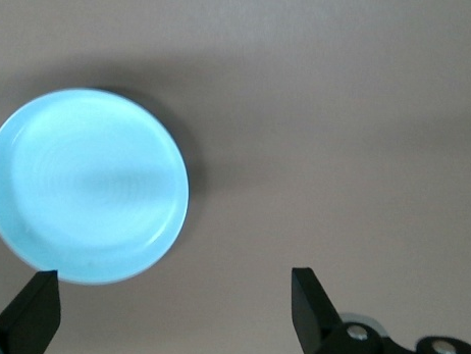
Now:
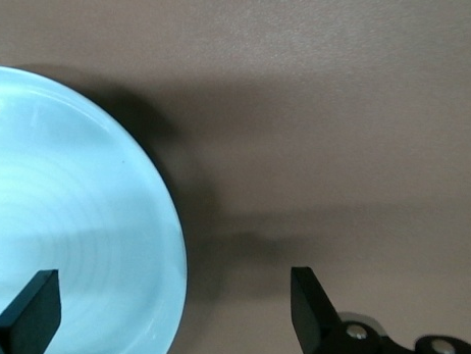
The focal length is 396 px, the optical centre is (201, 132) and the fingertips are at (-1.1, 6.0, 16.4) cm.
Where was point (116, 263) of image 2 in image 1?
[149, 187]
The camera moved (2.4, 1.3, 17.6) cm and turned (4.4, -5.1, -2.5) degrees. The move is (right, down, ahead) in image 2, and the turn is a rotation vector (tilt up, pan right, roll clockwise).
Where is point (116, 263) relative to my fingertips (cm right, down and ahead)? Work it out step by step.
In image 1: (149, 187)
Lens distortion: small
Without the rotation = (149, 187) rotated by (-4.4, 5.1, 2.5) degrees = (181, 216)
Parallax in x = 181 - 116 = 65 px
Pixels from centre = 181 - 201 = -20 px
Depth = (focal length × move right - pixels from centre × move ahead) / parallax = (396 × 2.4 - (-20) × 17.6) / 65 = (950.4 - (-352)) / 65 = 1302.4 / 65 = 20.0 cm
Right of the camera = (x - centre x) × depth / focal length = (116 - 201) × 20.0 / 396 = -4.3 cm
Down from the camera = (y - centre y) × depth / focal length = (263 - 132) × 20.0 / 396 = 6.6 cm
From the fingertips = (right, down, depth) - fingertips = (-4.3, 6.6, 20.0) - (-1.1, 6.0, 16.4) = (-3.2, 0.6, 3.6) cm
Between the fingers? no
